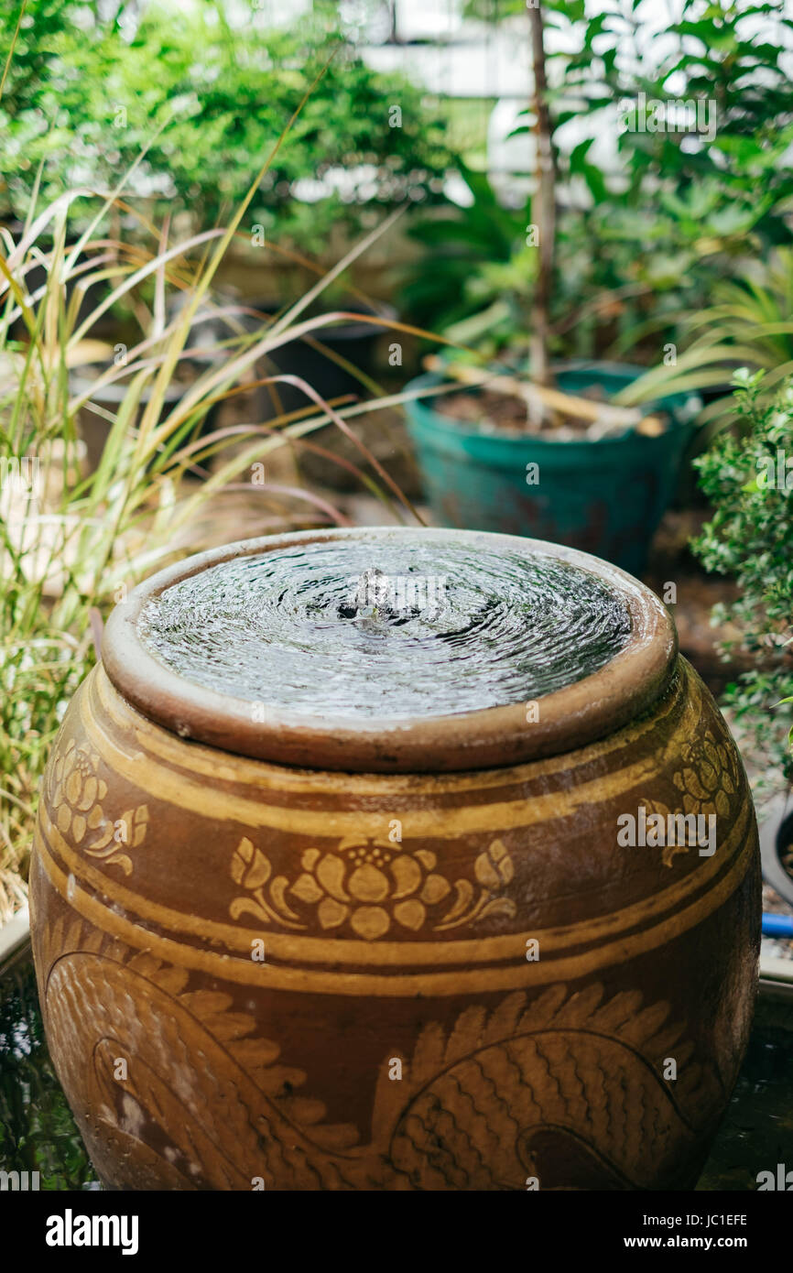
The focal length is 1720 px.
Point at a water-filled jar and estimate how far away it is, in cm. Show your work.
Location: (397, 875)
Endpoints: (36, 849), (759, 900)
Span in the image = sqrt((759 - 36)^2 + (900 - 849)^2) = 725 px
Real span ≈ 49.9 cm
Depth = focal length * real span / span in the image = 1720 * 49.9 / 725 = 118.4 cm
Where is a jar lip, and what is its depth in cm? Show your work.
Location: (397, 734)
Endpoints: (113, 679), (672, 674)
Span in the image = sqrt((672 - 113)^2 + (679 - 674)^2) = 559 px
Real span ≈ 38.3 cm
Depth = focal length * real span / span in the image = 1720 * 38.3 / 559 = 117.8 cm
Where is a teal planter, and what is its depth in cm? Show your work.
Location: (568, 473)
Endpoints: (420, 463), (675, 479)
Span in the image = sqrt((675 - 420)^2 + (479 - 463)^2) = 256 px
Real span ≈ 43.3 cm
Depth = focal length * real span / span in the image = 1720 * 43.3 / 256 = 290.9 cm
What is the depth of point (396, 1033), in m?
1.139
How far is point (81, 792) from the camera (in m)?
1.244
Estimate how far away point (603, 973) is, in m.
1.165
